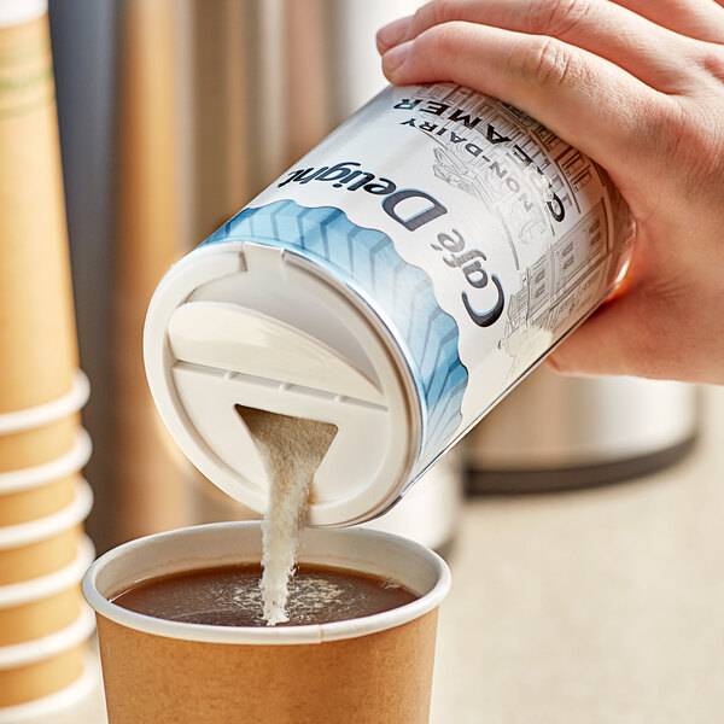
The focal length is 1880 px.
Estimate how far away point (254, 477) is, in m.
0.473
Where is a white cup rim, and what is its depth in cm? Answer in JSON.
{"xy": [275, 634], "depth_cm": 42.2}
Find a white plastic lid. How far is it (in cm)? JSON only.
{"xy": [279, 372], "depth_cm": 44.5}
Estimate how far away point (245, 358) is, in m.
0.448
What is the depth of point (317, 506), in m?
0.462
